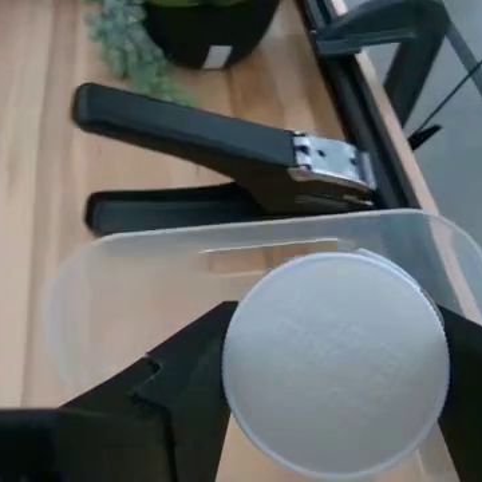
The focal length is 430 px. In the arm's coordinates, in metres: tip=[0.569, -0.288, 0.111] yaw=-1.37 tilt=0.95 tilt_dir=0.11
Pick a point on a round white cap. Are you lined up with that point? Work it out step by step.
Round white cap: pixel (334, 362)
Going straight down, the gripper lands at: (336, 317)
Offset right in the picture ≈ -0.006 m
Offset up in the picture ≈ -0.018 m
Picture right, in the arm's axes = (cos(yaw), sin(yaw)) = (cos(-1.37), sin(-1.37)) = (0.199, -0.980)
Picture up, in the arm's axes = (-sin(yaw), cos(yaw)) = (0.980, 0.199)
Move = offset right × picture right + offset up × picture up = -0.006 × (0.199, -0.980) + (-0.018) × (0.980, 0.199) = (-0.019, 0.002) m
Goal = tip + move = (0.569, -0.288) + (-0.019, 0.002) = (0.550, -0.286) m
Length of the move = √((-0.019)² + 0.002²) = 0.019 m
Lined up (within 0.02 m)? 0.019 < 0.02, so yes
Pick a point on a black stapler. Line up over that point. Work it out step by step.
Black stapler: pixel (213, 141)
Going straight down, the gripper lands at: (336, 317)
Offset right in the picture ≈ -0.040 m
Offset up in the picture ≈ 0.085 m
Picture right, in the arm's axes = (cos(yaw), sin(yaw)) = (cos(-1.37), sin(-1.37)) = (0.199, -0.980)
Picture up, in the arm's axes = (-sin(yaw), cos(yaw)) = (0.980, 0.199)
Move = offset right × picture right + offset up × picture up = -0.040 × (0.199, -0.980) + 0.085 × (0.980, 0.199) = (0.075, 0.056) m
Goal = tip + move = (0.569, -0.288) + (0.075, 0.056) = (0.644, -0.232) m
Length of the move = √(0.075² + 0.056²) = 0.094 m
Lined up before the move (within 0.02 m)? 0.094 ≥ 0.02, so no
